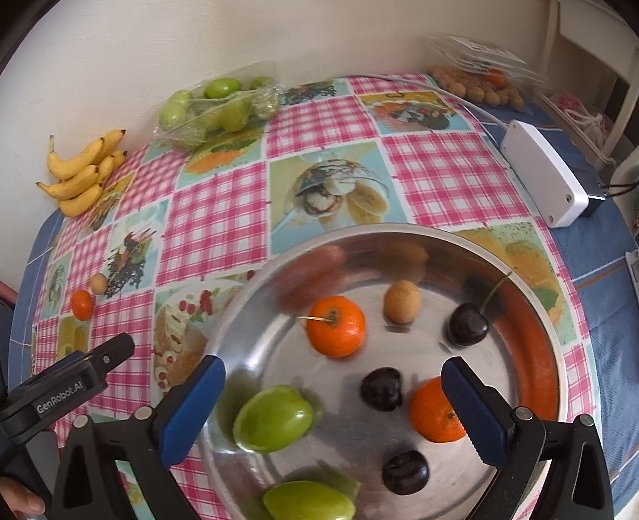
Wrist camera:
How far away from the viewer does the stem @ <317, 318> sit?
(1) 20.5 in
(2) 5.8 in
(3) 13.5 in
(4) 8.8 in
2
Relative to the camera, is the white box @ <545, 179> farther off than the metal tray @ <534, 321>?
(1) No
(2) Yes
2
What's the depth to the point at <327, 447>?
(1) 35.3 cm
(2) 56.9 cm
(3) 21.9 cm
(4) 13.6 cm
4
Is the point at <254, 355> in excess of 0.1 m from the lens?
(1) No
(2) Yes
2
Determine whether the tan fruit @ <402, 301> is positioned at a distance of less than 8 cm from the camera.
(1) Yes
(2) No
2
